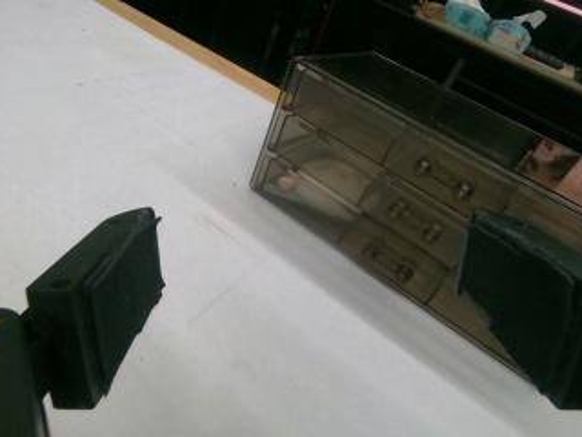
Query: Compute the depth of the spot at (288, 30) in camera coordinates. Give it in centimetres.
Result: 156.8 cm
Query: distance camera the spot at (135, 319)
Give it in centimetres.
Result: 8.5 cm
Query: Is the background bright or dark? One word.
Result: Dark
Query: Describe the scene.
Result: Two black gripper fingers reach over a white tabletop toward a smoky, see-through box with three stacked drawers. The table has a wood-coloured edge, and a dark area with a cluttered shelf lies behind it.
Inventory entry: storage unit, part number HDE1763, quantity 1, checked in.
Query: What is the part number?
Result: The part number is HDE1763.
Query: The drawer box at (402, 192) closer than 10 cm to the lens?
Result: no
Query: Can you tell if the spot at (464, 50) is closer to the camera than the spot at (182, 110)?
Result: no
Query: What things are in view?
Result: There is a translucent drawer box, a white table, two black gripper fingers, and some items on a shelf in the background.
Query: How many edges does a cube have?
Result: A cube has 12 edges.
